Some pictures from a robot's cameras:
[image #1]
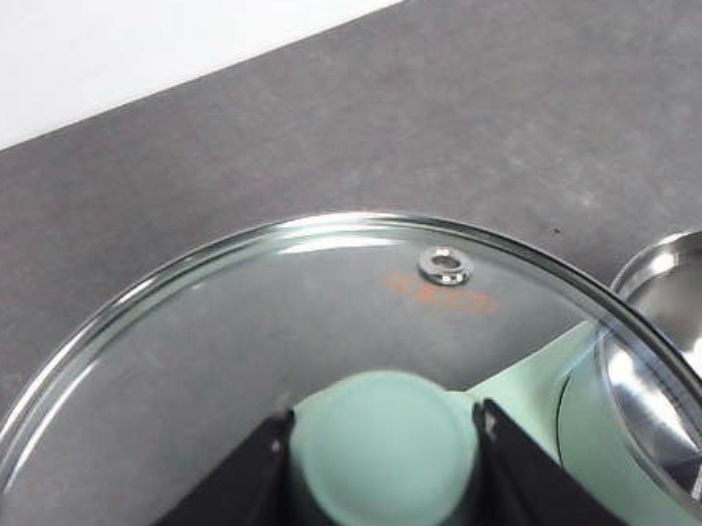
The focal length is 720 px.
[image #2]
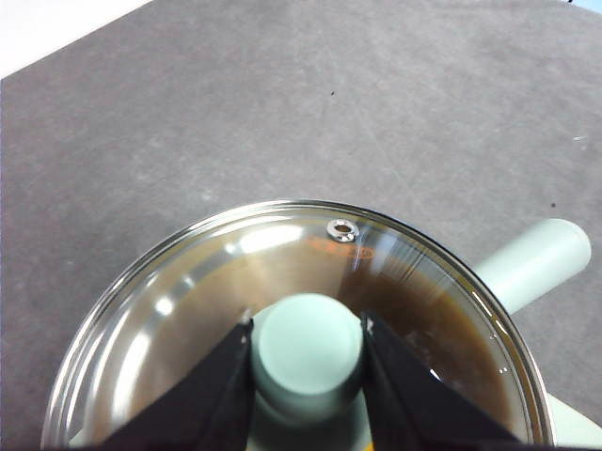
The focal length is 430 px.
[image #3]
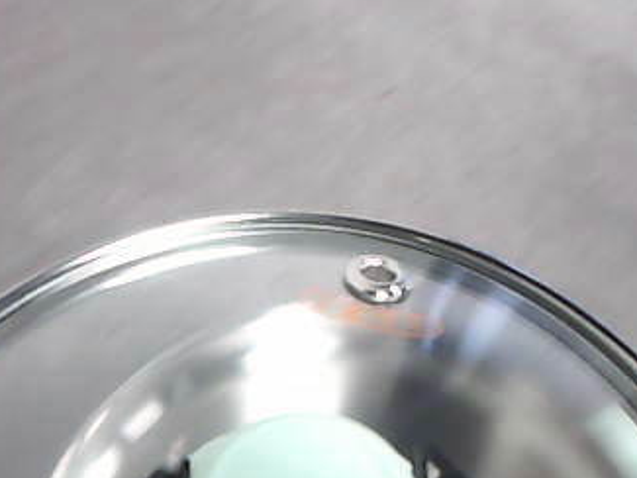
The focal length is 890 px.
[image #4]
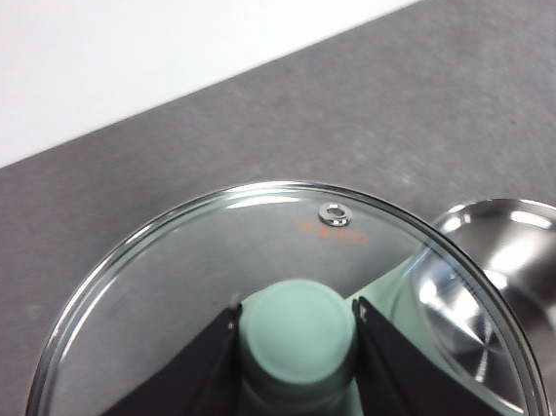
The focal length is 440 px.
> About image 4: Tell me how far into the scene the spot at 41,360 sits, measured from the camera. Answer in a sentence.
The z-distance from the camera to the spot at 41,360 is 14.3cm.
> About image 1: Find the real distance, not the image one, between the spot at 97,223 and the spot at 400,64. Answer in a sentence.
Between the spot at 97,223 and the spot at 400,64, the distance is 28.8cm.
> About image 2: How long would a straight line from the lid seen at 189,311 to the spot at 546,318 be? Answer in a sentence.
distance from the lid seen at 189,311 to the spot at 546,318 is roughly 27.8cm
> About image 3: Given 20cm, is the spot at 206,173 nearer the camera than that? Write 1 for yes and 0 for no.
0
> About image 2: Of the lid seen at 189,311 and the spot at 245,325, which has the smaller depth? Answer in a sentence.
In the depth comparison of the lid seen at 189,311 and the spot at 245,325, the closer one is the spot at 245,325.
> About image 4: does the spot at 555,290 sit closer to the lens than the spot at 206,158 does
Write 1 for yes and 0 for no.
1
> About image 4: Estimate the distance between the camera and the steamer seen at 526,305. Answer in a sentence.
The z-distance from the camera to the steamer seen at 526,305 is 36.4cm.
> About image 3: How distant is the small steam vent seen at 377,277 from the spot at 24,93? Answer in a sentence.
The estimated distance from the small steam vent seen at 377,277 to the spot at 24,93 is 39.7cm.
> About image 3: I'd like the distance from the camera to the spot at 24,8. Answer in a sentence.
The distance between the camera and the spot at 24,8 comes out to 56.7cm.
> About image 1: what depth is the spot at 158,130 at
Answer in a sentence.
The depth of the spot at 158,130 is 58.4cm.
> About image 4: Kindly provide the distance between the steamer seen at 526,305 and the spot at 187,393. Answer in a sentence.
The vector from the steamer seen at 526,305 to the spot at 187,393 has a length of 36.5cm.
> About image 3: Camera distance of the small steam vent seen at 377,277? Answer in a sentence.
The distance between the lens and the small steam vent seen at 377,277 is 17.6cm.
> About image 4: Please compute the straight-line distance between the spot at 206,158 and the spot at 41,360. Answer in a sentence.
From the spot at 206,158 to the spot at 41,360 it is 41.7cm.
